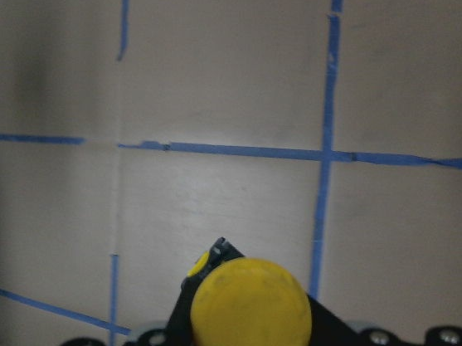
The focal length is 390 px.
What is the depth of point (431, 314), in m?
0.34
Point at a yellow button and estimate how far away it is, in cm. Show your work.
Location: (250, 312)
Edge pixels: (192, 310), (309, 310)
Size in the image = 309 - 192 = 117 px
True size ~ 3.7 cm
Depth = focal length * true size / size in the image = 390 * 3.7 / 117 = 12.3 cm
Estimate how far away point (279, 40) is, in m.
0.38
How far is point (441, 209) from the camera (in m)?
0.33
